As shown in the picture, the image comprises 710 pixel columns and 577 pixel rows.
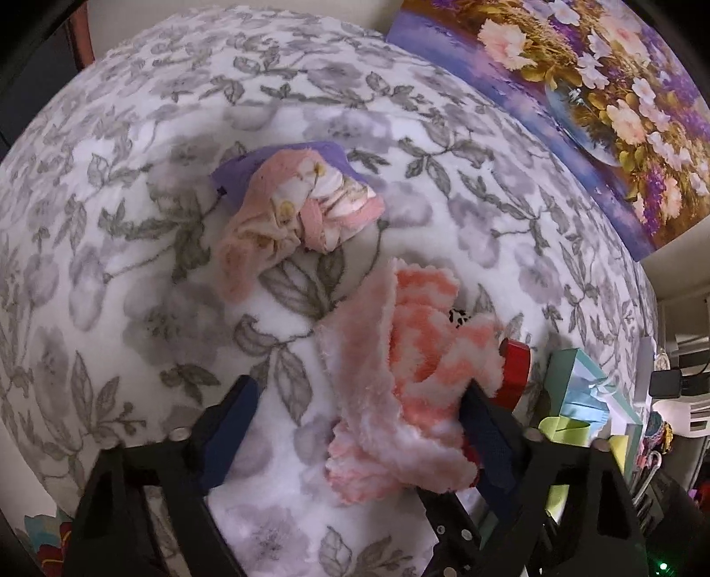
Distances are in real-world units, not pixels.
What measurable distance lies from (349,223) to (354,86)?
182mm

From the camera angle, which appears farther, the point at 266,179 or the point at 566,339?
the point at 566,339

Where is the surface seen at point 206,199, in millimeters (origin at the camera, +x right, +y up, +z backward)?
(-98, 71, -153)

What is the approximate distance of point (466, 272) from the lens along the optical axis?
0.610 feet

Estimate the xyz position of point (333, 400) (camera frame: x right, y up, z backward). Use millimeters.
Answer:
(-12, -53, -146)

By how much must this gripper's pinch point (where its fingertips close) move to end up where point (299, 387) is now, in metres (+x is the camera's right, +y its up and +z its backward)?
(-0.030, -0.011, -0.014)

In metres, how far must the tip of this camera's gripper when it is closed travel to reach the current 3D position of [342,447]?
0.048

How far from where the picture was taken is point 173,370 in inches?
5.05

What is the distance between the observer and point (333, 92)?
0.199m

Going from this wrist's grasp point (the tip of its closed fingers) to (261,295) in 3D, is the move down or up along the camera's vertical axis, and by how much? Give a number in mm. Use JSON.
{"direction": "up", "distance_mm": 40}

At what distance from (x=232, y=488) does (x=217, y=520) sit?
30 millimetres

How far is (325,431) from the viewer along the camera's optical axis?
0.142 meters

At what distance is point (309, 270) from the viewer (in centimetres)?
15.9

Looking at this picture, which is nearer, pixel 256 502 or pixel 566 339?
pixel 256 502

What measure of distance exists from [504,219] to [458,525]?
23.3cm

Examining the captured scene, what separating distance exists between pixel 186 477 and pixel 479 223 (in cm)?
23.7

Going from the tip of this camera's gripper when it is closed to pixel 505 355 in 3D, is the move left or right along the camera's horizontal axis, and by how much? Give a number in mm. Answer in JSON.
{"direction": "right", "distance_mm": 85}

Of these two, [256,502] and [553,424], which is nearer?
[256,502]

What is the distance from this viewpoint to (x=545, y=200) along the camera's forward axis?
22.3 centimetres

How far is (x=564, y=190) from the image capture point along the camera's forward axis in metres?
0.258

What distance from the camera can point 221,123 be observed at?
162mm

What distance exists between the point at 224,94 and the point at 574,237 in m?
0.403

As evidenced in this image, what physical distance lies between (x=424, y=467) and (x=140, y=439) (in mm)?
161

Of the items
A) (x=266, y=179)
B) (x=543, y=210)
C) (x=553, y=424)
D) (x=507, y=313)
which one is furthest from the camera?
(x=543, y=210)

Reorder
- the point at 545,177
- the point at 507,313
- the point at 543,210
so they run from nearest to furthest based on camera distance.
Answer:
the point at 507,313, the point at 543,210, the point at 545,177

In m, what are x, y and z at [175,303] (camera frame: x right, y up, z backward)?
(-0.105, 0.001, -0.136)

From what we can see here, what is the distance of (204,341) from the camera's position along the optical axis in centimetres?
13.7
